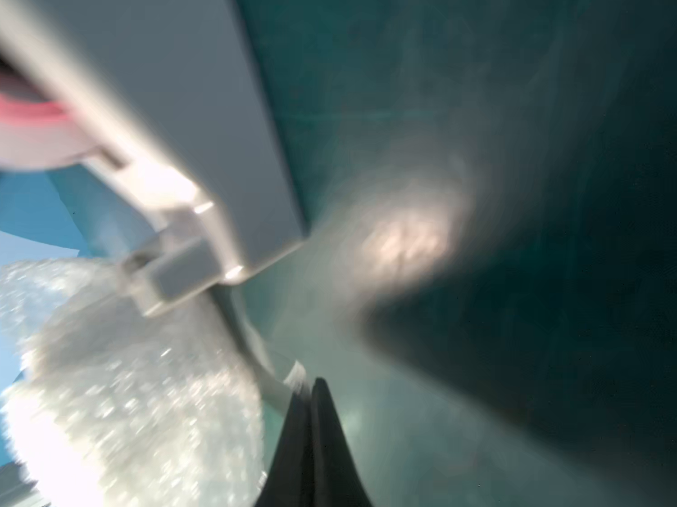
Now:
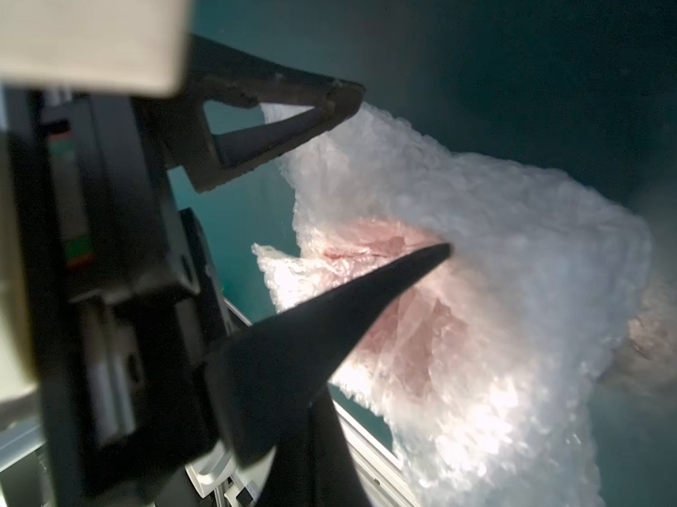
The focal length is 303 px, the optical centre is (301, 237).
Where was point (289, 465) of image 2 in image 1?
on the gripper
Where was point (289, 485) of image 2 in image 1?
on the gripper
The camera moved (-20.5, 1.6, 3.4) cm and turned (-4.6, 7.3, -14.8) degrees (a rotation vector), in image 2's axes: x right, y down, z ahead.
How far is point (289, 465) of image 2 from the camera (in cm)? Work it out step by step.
Match in image 1: it moves with the camera, so can't triangulate
Estimated depth ≈ 6.4 cm
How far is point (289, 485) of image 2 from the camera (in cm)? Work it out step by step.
Match in image 1: it moves with the camera, so can't triangulate
Estimated depth ≈ 6.0 cm
